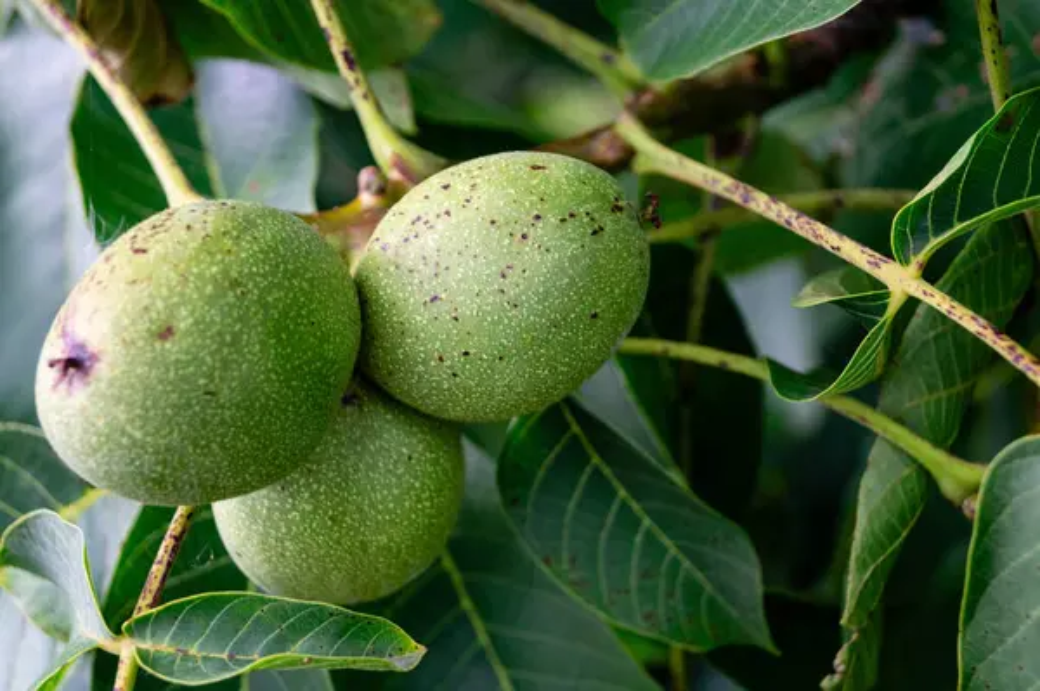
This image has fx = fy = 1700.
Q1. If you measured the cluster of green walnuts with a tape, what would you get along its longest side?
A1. 0.091 metres

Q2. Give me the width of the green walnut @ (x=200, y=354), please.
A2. 0.048 metres

